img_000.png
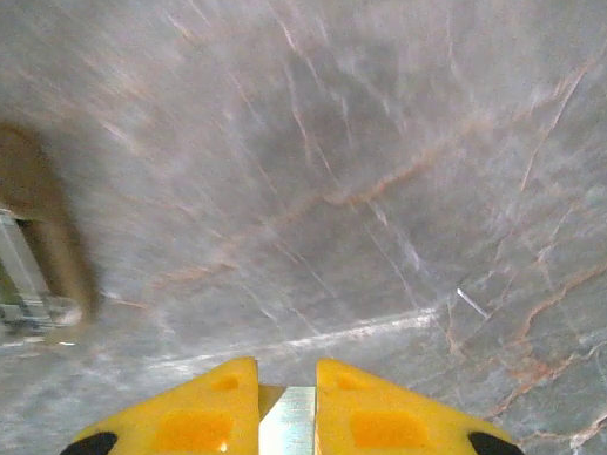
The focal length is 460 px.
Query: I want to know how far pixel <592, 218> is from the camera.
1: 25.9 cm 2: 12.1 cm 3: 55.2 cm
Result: 2
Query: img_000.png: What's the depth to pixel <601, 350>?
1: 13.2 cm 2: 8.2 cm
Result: 1
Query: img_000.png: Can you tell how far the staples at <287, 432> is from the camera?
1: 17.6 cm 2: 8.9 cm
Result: 2
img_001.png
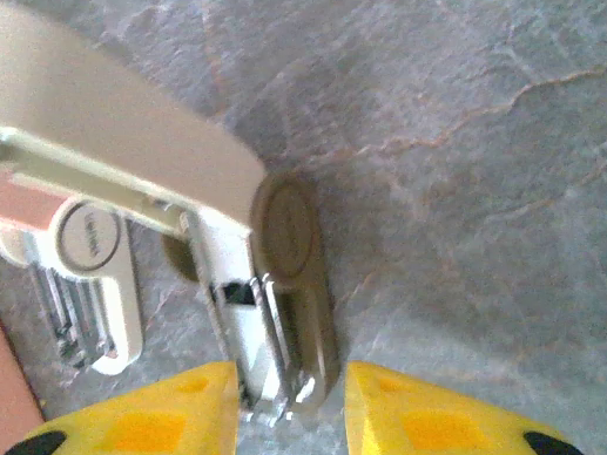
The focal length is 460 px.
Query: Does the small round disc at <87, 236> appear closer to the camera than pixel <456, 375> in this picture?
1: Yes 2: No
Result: 2
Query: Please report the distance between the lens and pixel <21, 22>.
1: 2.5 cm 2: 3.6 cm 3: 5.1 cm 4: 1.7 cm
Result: 3
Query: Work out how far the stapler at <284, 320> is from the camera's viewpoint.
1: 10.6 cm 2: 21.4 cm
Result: 1
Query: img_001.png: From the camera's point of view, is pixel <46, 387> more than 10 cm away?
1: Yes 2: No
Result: 1
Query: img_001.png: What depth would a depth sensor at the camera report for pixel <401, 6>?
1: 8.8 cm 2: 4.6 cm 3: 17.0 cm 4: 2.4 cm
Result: 1
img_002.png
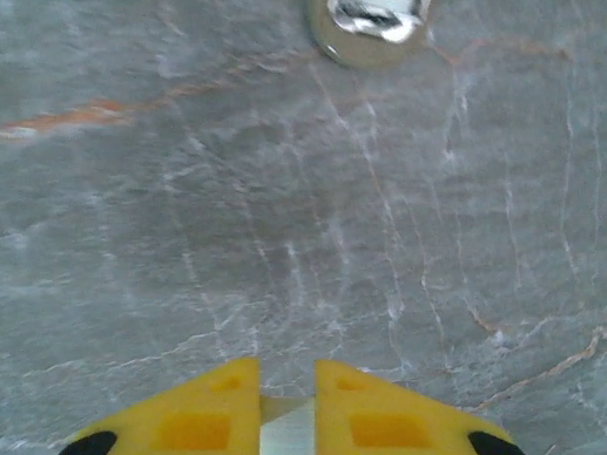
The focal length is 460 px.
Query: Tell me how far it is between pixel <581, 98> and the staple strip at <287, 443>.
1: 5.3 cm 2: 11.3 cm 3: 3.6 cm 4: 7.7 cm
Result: 2
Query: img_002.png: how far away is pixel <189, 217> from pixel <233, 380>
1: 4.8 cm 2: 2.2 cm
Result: 1
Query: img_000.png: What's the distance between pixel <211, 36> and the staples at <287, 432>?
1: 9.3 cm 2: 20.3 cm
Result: 1
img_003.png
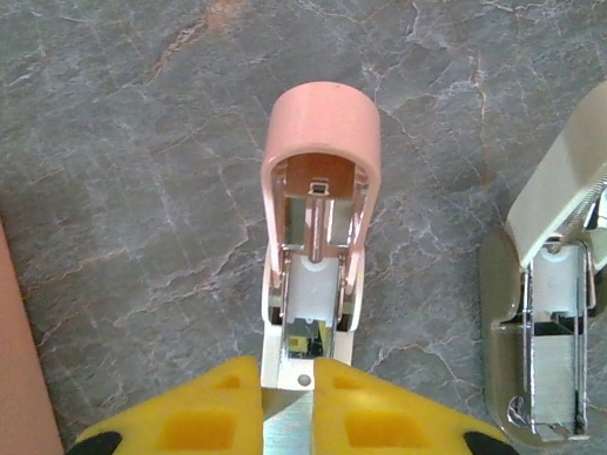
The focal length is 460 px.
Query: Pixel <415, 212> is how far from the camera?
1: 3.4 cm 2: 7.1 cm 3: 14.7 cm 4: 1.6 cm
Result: 3
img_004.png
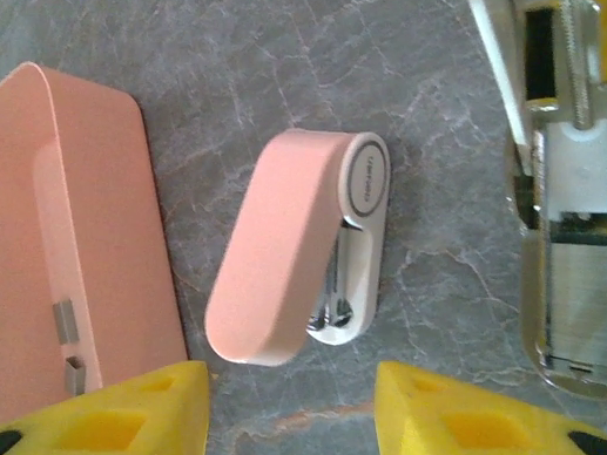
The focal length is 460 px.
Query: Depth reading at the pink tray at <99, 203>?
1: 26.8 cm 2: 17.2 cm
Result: 2
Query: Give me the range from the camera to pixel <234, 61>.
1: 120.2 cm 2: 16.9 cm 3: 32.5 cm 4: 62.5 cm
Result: 2
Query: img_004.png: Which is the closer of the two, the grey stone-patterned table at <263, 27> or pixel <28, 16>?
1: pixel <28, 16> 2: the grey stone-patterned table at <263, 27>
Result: 2
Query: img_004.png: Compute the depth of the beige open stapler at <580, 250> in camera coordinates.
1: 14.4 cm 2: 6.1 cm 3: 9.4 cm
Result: 3
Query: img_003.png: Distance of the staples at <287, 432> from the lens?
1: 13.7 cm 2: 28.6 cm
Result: 1
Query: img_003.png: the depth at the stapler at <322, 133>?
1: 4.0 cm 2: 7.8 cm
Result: 2
